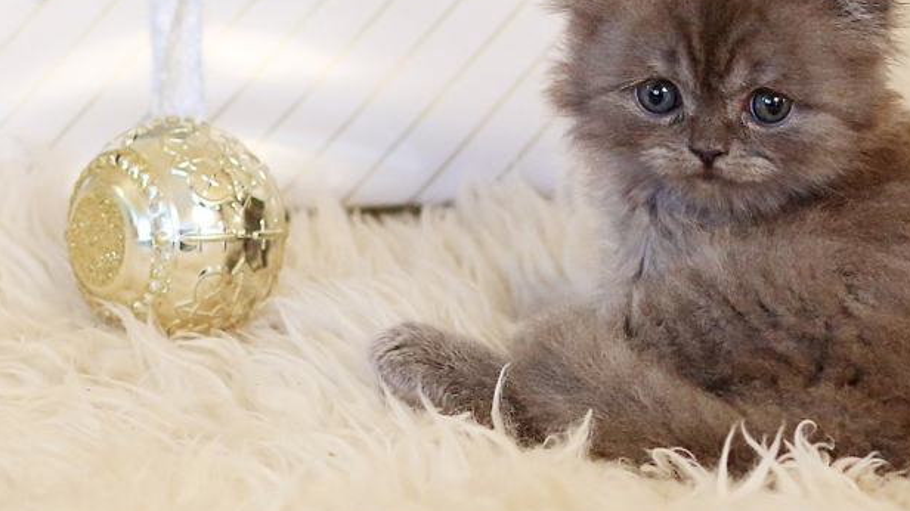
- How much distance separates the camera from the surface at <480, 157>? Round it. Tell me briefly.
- Around 89 cm.
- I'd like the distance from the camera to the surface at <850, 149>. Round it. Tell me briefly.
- Its depth is about 70 cm.
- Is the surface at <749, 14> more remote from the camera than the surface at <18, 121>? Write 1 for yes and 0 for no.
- 0
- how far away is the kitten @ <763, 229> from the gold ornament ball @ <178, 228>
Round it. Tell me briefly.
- Roughly 20 cm in a straight line.
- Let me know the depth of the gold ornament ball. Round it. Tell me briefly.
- Roughly 74 cm from the viewpoint.
